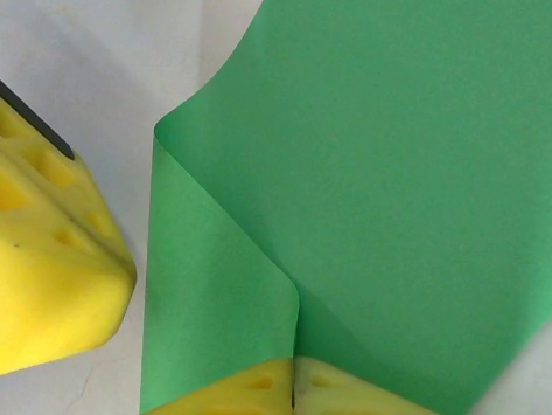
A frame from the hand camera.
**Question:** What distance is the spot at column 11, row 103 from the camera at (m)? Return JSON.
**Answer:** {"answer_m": 0.104}

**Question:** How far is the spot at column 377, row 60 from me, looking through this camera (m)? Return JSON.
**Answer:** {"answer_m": 0.105}

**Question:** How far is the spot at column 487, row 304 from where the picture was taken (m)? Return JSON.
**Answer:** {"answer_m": 0.082}

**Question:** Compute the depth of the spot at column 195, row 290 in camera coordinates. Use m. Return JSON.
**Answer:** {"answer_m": 0.115}

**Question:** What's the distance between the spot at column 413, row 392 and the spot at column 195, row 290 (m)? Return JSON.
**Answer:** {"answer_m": 0.057}

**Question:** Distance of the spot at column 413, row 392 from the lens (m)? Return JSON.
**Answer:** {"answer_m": 0.085}

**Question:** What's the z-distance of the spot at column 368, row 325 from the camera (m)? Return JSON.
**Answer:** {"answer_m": 0.092}

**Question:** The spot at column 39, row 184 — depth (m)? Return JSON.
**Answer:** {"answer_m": 0.085}

